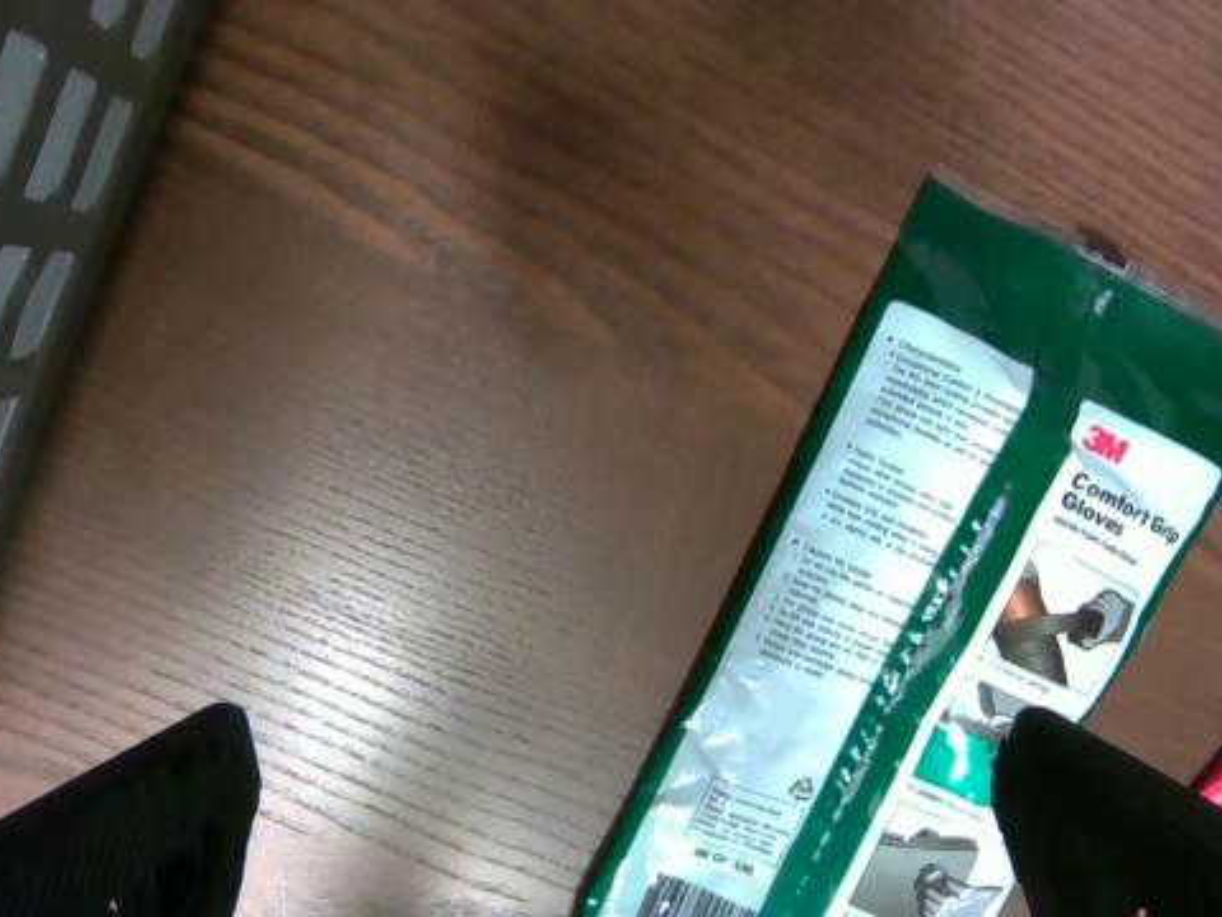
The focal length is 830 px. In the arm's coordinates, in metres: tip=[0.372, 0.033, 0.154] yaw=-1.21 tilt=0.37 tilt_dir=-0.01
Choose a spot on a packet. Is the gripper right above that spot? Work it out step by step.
Packet: at (1029, 434)
Where the gripper would land: (543, 511)
Gap right in the picture: about 0.148 m
Gap up in the picture: about 0.025 m
Picture right, in the arm's axes = (cos(yaw), sin(yaw)) = (cos(-1.21), sin(-1.21)) = (0.353, -0.936)
Picture up, in the arm's axes = (-sin(yaw), cos(yaw)) = (0.936, 0.353)
Move = gap right * picture right + gap up * picture up = 0.148 * (0.353, -0.936) + 0.025 * (0.936, 0.353) = (0.076, -0.130) m
Target = tip + move = (0.372, 0.033) + (0.076, -0.130) = (0.448, -0.097) m
Distance to move = sqrt(0.076^2 + (-0.130)^2) = 0.151 m
Lined up (within 0.02 m)? 0.151 >= 0.02, so no
